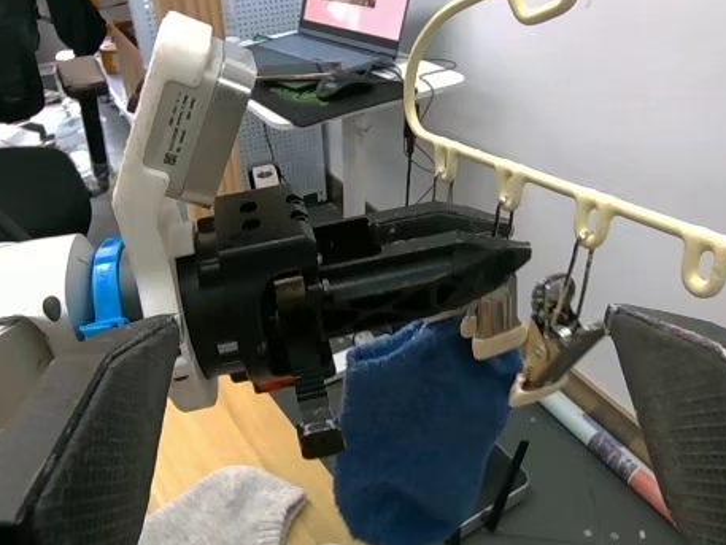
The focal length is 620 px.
How far back from the surface at (135, 459) is the surface at (42, 294) along the optical axis?
A) 20.1 cm B) 2.7 cm C) 10.3 cm D) 5.3 cm

C

Estimate how far from the lens the blue sock at (413, 432) is.
A) 17.7 cm B) 29.0 cm C) 10.8 cm

B

I want to know how far the surface at (64, 452) is from the camera.
A) 9.1 cm B) 6.4 cm

B

Does the camera see the surface at (310, 81) at a greater distance than the surface at (466, 359)?
A) No B) Yes

B

